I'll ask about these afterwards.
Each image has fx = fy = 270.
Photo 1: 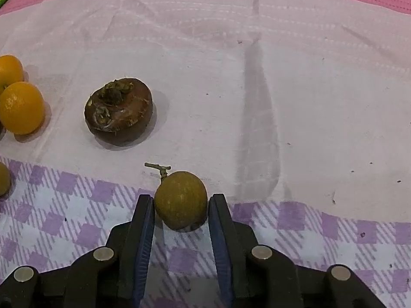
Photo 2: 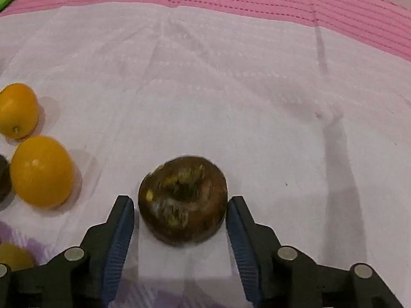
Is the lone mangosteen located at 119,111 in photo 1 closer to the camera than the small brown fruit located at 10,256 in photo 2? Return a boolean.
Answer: False
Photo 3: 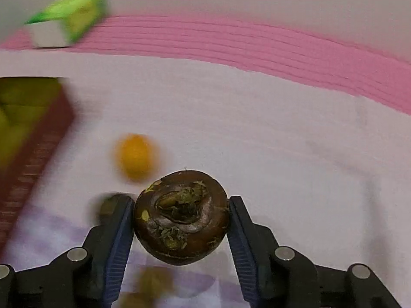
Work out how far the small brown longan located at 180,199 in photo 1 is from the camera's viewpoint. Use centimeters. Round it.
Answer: Approx. 11 cm
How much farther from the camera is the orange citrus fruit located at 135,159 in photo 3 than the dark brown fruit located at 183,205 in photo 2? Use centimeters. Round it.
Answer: 10 cm
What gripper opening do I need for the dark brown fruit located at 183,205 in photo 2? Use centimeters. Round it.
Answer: Approx. 4 cm
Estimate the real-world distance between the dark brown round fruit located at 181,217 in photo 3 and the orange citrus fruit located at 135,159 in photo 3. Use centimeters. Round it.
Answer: Approx. 11 cm
